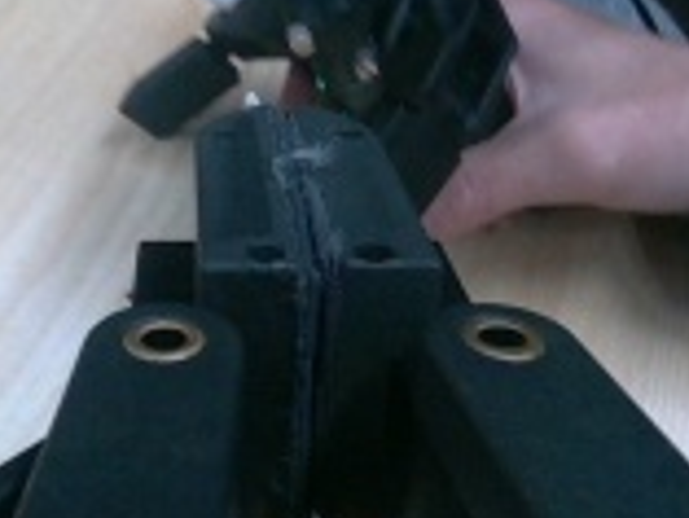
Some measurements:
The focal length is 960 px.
shallower of point (419, 173) and point (585, 287):
point (419, 173)
estimated depth of point (441, 419) (centimeters):
7
nearer item, point (164, 221) vs point (603, 432):
point (603, 432)
depth of point (612, 309) (centimeters):
32
measured depth of point (533, 37) (centimeters):
29
